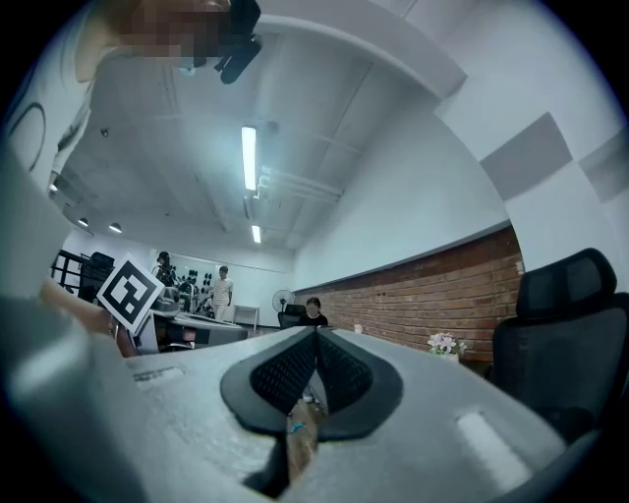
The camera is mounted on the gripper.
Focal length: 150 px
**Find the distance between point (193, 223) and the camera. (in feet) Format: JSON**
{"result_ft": 14.4}

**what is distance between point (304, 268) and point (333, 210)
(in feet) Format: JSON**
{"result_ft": 6.4}

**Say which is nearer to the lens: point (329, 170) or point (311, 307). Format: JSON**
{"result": "point (311, 307)"}

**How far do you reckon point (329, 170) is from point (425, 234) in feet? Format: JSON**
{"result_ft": 6.5}

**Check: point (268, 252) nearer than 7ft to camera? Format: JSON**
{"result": false}

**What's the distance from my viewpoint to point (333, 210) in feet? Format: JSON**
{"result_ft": 8.7}

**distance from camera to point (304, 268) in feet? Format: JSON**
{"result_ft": 13.2}

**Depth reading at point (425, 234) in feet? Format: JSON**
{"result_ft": 2.8}

